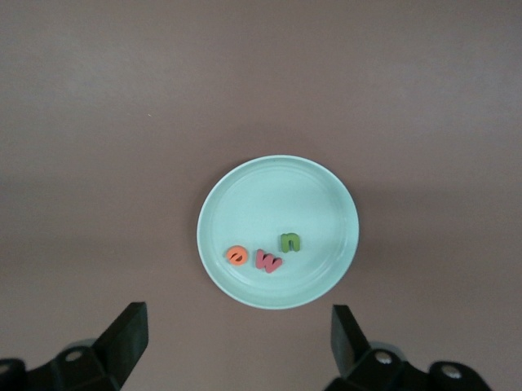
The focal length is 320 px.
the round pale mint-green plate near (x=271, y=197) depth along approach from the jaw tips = 23.4 cm.
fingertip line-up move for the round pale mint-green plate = 2.3 cm right, then 3.2 cm up.
